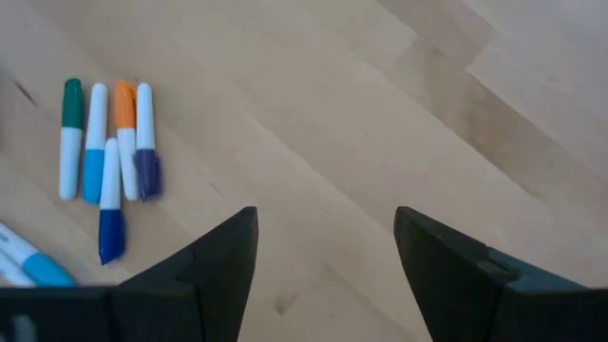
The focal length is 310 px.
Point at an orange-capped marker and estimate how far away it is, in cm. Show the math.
Position in the image: (125, 89)
Edge pixels: (124, 81), (128, 199)
Span in pixels = √((128 − 124)² + (199 − 81)²) = 118 px
True span ≈ 8.8 cm
Distance = focal length × true span / span in pixels = 310 × 8.8 / 118 = 23.1 cm
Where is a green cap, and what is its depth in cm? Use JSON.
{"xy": [72, 115], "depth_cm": 21.8}
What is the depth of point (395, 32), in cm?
24.9
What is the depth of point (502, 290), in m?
0.06
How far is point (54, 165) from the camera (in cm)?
22.2
